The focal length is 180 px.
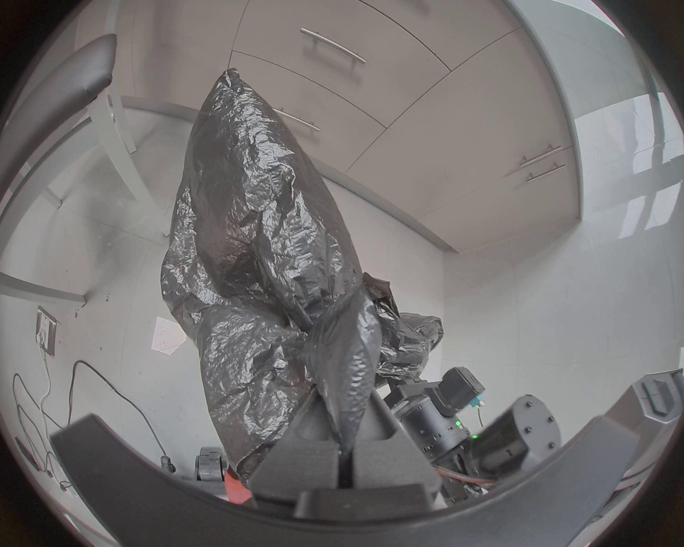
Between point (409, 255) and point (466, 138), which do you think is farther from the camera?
point (409, 255)

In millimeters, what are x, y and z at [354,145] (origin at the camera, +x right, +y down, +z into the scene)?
(37, -391, 494)

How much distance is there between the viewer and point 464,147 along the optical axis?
15.86 inches

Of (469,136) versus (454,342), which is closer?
(469,136)

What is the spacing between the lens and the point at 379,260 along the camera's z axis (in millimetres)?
745

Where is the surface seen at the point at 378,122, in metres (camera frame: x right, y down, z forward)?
(0.096, -0.406, 0.405)

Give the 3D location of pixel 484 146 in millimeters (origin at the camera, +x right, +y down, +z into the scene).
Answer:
(401, -360, 373)

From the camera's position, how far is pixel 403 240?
856 mm

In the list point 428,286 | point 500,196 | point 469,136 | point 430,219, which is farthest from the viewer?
point 428,286

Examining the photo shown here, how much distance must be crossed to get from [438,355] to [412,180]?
842mm

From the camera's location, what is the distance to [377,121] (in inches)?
15.84

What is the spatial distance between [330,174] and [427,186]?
0.374 metres

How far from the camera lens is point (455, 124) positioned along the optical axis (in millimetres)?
347

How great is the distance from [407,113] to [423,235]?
697mm

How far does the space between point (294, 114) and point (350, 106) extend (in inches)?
6.30

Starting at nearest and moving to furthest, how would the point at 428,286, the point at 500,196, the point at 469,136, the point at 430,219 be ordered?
the point at 469,136 → the point at 500,196 → the point at 430,219 → the point at 428,286

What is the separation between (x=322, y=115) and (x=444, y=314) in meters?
1.052

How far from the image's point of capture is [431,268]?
939 mm

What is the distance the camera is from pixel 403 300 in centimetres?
78.3

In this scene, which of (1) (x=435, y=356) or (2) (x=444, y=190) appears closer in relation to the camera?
(2) (x=444, y=190)

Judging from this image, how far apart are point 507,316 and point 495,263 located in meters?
0.263

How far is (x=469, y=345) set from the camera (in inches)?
30.14

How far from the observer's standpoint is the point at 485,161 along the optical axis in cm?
41.8
